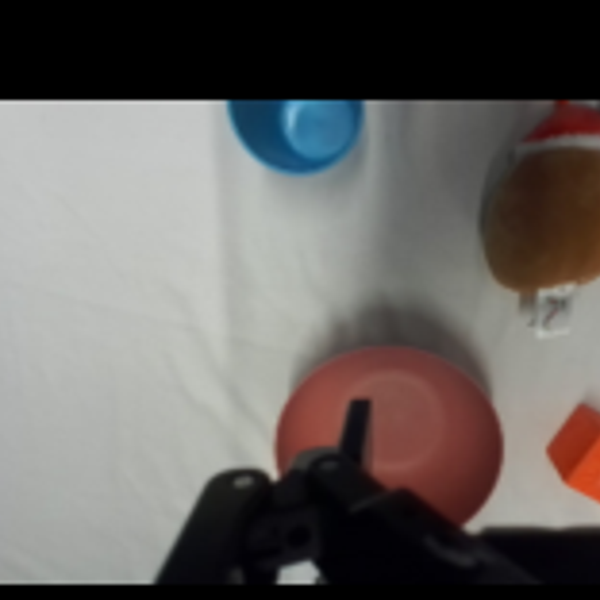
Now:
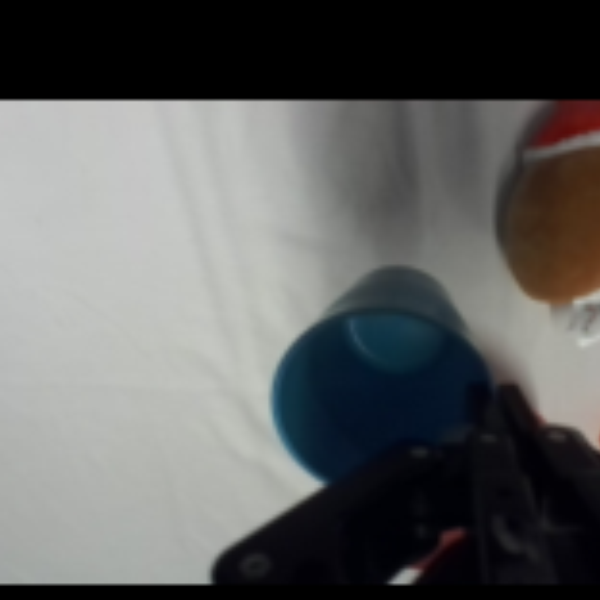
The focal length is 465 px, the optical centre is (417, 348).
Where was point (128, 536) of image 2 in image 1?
[59, 460]
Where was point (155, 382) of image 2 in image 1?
[123, 305]
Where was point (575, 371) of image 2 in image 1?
[533, 373]
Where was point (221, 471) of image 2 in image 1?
[168, 409]
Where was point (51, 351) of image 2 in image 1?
[27, 253]
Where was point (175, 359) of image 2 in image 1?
[147, 285]
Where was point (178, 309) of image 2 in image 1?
[162, 236]
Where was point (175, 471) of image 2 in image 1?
[122, 400]
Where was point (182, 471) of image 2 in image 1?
[130, 401]
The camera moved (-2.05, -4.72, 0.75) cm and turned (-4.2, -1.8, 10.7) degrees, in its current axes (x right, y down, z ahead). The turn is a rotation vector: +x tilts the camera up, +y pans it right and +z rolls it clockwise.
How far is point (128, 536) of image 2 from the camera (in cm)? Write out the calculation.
In image 1: (59, 460)
Lens distortion: small
Without the rotation = (59, 460) rotated by (4.2, 1.8, -10.7) degrees = (111, 483)
Shift in y = 483 - 536 = -53 px
Pixels from centre = 483 - 348 = 135 px
Depth = (focal length × move down - pixels from centre × move ahead) / shift = (465 × (-4.72) - 135 × 0.75) / (-53) = (-2194.8 - 101.25) / (-53) = -2296.05 / (-53) = 43.3 cm
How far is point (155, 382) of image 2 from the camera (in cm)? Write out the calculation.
In image 1: (123, 305)
Lens distortion: small
Without the rotation = (123, 305) rotated by (4.2, 1.8, -10.7) degrees = (136, 325)
Shift in y = 325 - 382 = -57 px
Pixels from centre = 325 - 348 = -23 px
Depth = (focal length × move down - pixels from centre × move ahead) / shift = (465 × (-4.72) - (-23) × 0.75) / (-57) = (-2194.8 - (-17.25)) / (-57) = -2177.55 / (-57) = 38.2 cm
